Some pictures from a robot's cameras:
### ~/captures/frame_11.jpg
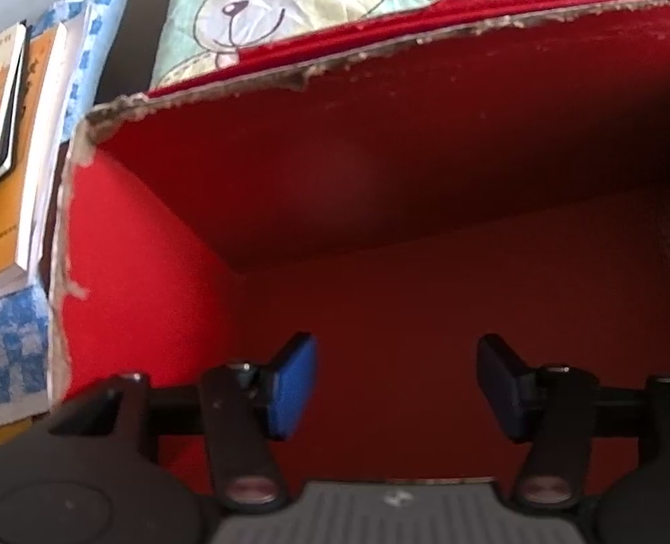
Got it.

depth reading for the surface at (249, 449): 7.4 cm
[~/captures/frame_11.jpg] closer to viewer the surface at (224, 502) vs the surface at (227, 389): the surface at (224, 502)
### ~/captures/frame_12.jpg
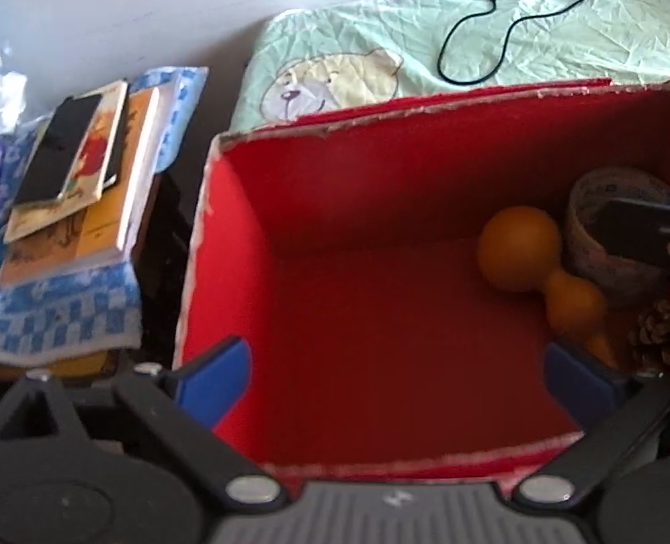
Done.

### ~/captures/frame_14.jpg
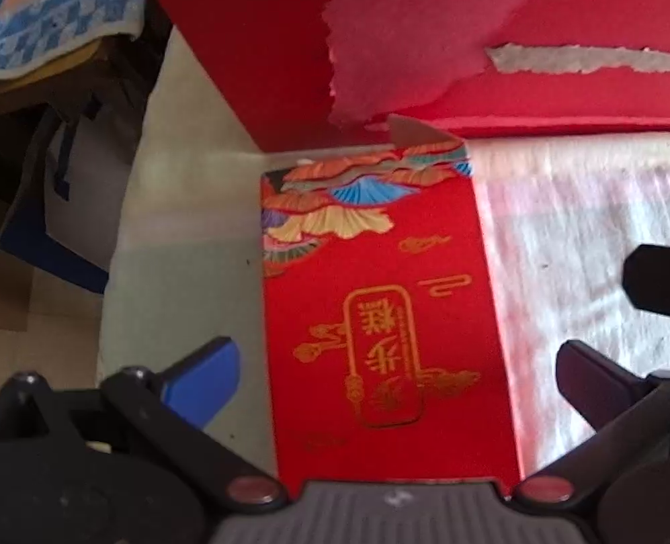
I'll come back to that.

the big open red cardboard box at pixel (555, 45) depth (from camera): 14.1 cm
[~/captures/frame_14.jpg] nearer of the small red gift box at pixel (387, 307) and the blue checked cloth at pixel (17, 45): the small red gift box
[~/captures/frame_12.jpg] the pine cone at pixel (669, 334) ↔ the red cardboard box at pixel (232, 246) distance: 25.7 cm
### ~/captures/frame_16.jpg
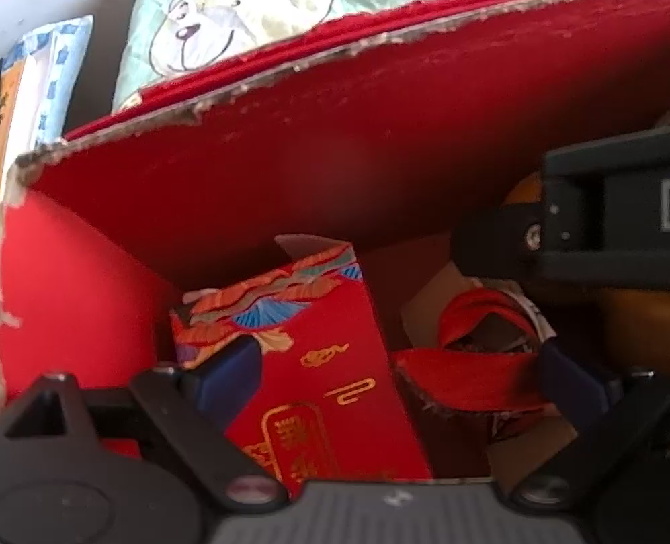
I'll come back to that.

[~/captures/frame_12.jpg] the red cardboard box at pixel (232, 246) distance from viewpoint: 28.7 cm
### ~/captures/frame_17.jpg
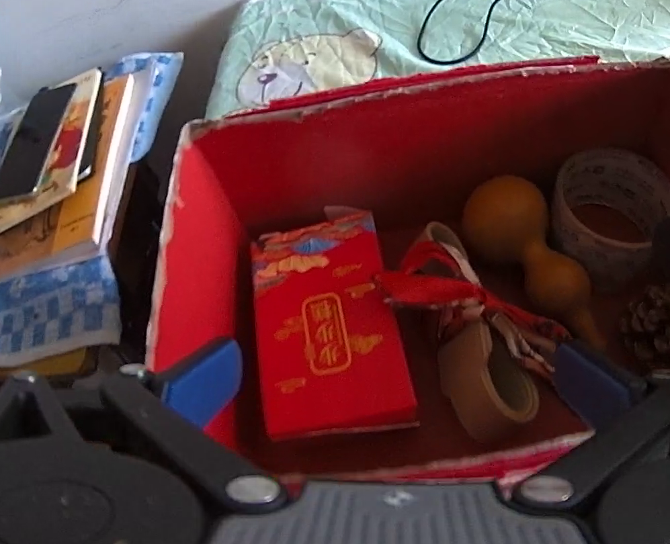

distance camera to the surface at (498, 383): 24.7 cm
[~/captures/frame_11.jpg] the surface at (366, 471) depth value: 19.3 cm
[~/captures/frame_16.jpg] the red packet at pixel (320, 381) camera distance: 16.6 cm
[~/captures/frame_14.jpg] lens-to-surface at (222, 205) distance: 23.4 cm
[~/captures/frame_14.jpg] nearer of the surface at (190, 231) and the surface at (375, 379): the surface at (375, 379)
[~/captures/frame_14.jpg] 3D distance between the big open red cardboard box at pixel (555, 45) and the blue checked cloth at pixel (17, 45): 46.8 cm
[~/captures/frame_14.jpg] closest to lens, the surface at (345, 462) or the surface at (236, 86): the surface at (345, 462)
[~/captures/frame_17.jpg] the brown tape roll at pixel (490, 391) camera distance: 23.2 cm
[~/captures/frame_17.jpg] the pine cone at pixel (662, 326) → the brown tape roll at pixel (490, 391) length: 10.7 cm
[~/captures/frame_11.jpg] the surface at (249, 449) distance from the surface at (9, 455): 4.2 cm
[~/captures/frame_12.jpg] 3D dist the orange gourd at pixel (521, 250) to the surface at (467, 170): 6.0 cm
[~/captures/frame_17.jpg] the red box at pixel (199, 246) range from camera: 25.0 cm
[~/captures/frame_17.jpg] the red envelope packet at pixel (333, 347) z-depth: 25.9 cm
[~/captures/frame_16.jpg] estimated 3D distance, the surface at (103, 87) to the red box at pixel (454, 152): 49.9 cm
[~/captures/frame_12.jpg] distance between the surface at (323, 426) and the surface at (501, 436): 11.1 cm
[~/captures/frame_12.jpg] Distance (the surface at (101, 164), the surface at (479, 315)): 38.5 cm
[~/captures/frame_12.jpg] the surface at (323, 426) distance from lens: 30.9 cm
